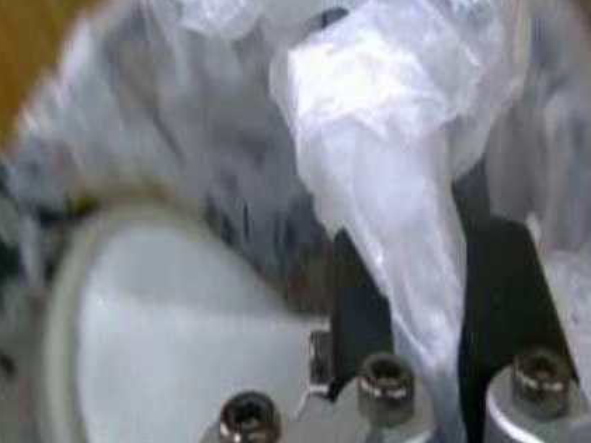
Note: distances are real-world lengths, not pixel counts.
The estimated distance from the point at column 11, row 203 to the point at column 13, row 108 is 39.9 cm.
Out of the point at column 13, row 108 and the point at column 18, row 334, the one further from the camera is the point at column 13, row 108.
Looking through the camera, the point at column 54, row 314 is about 22.0 cm away.
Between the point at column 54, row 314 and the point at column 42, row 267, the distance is 1.4 cm.
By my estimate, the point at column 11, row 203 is 22.3 cm from the camera.
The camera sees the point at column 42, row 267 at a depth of 22.6 cm.
